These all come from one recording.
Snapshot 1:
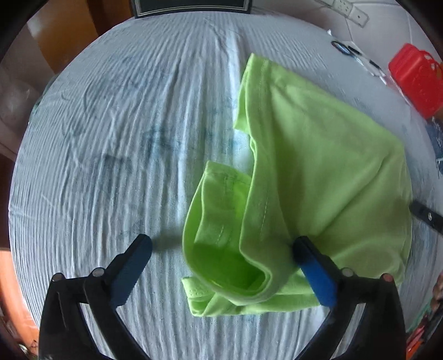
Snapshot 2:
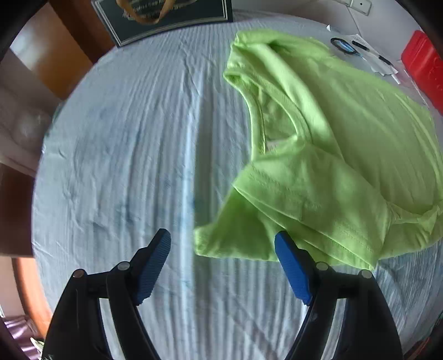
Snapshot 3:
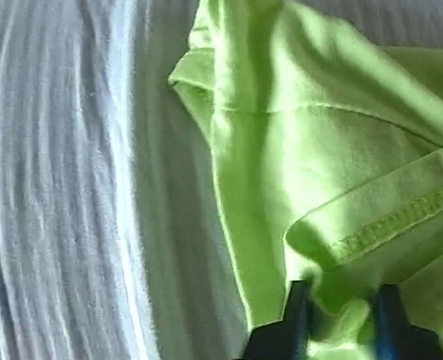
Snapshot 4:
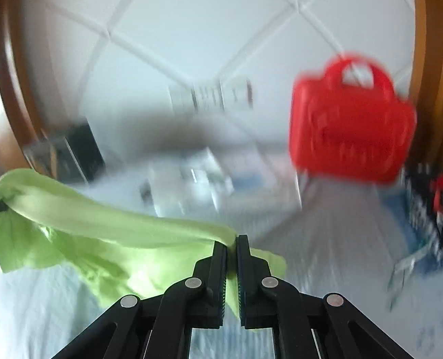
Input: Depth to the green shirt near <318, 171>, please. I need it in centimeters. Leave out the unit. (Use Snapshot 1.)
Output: 12.3
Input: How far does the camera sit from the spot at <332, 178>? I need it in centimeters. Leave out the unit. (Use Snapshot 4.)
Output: 48.5
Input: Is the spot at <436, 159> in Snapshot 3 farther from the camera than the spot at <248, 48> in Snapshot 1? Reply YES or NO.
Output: NO.
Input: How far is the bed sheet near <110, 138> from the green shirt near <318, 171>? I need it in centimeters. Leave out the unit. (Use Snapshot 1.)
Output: 18.6
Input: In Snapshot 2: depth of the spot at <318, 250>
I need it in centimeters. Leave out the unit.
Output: 11.6
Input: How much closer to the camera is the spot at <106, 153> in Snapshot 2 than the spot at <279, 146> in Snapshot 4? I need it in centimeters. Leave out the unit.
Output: 59.6
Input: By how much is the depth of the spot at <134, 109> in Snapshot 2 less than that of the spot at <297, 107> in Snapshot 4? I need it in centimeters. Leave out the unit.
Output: 22.9
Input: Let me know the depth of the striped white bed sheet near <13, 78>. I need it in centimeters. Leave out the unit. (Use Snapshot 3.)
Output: 16.4
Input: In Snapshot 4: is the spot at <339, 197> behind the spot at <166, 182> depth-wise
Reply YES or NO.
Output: NO.
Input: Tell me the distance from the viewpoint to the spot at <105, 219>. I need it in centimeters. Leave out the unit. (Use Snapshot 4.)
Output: 12.6
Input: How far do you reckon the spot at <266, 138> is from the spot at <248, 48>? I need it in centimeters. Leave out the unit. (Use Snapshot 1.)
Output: 17.4
